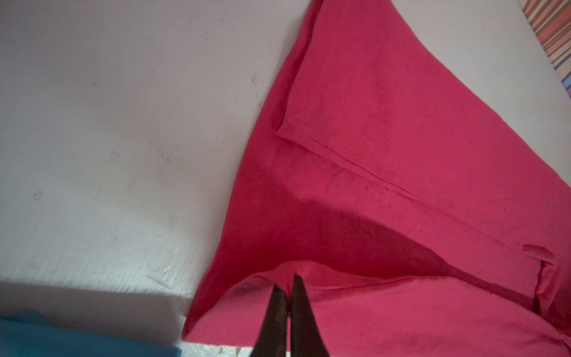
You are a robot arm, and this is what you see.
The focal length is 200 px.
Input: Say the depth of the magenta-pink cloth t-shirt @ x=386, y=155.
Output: Roughly 162 millimetres.
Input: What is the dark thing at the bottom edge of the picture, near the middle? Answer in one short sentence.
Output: It looks like the narrow dark tip of the gripper that the camera is mounted on.
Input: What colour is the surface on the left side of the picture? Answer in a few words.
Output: Whitish grey.
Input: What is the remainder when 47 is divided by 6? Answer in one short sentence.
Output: The remainder is 5.
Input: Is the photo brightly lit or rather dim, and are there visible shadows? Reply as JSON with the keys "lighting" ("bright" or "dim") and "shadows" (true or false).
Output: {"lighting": "dim", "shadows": true}
